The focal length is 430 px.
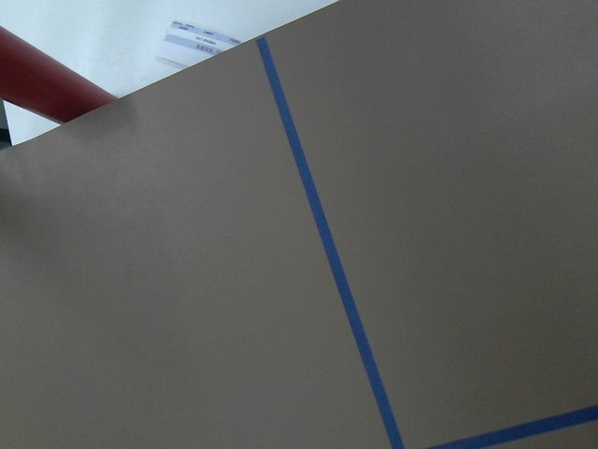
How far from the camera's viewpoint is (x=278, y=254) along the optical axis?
0.393 metres

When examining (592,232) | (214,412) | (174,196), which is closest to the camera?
(592,232)

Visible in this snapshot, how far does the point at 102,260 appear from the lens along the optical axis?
1.420 ft

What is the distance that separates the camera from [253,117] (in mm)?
412

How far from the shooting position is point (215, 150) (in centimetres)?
41.8

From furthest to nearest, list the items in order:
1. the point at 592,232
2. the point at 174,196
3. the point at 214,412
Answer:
the point at 174,196 > the point at 214,412 > the point at 592,232

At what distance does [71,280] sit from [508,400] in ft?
1.363

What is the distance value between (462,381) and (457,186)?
159 millimetres

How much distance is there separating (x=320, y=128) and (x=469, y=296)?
193mm

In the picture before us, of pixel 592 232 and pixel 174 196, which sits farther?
pixel 174 196

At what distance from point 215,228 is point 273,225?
5.7cm

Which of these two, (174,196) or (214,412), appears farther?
(174,196)

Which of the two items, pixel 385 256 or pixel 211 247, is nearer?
pixel 385 256

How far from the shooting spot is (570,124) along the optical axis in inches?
13.76

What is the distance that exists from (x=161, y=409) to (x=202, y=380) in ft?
0.163

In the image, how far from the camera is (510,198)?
0.354 meters

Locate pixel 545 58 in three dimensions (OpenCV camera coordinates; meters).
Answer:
(0.205, -0.140, 0.359)

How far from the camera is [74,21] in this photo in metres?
0.590

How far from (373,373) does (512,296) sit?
12.9 cm

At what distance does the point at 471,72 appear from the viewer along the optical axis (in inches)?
14.61

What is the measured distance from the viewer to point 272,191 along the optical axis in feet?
1.313

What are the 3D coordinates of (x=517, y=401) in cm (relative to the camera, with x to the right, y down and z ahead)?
(17.1, 13.7, 33.8)

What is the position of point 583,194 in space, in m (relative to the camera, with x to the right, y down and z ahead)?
(0.225, -0.026, 0.342)
